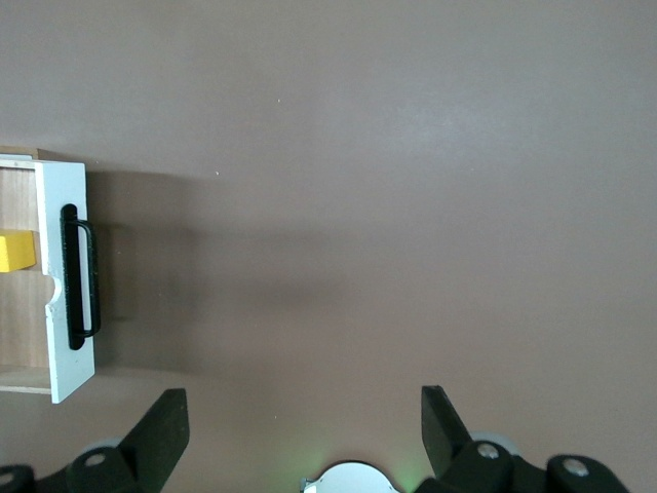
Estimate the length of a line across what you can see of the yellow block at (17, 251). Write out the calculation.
Physical span ≈ 5.2 cm
Edges: (17, 230), (17, 269)
Apparent span = 269 - 230 = 39 px
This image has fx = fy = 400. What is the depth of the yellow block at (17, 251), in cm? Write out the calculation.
Distance from the camera = focal length · physical span / apparent span = 400 · 5.2 / 39 = 53.3 cm
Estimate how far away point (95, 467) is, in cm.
9.9
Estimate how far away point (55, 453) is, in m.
0.782
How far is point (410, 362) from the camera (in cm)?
67.1
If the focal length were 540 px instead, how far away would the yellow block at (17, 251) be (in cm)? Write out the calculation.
Distance from the camera = focal length · physical span / apparent span = 540 · 5.2 / 39 = 72.0 cm
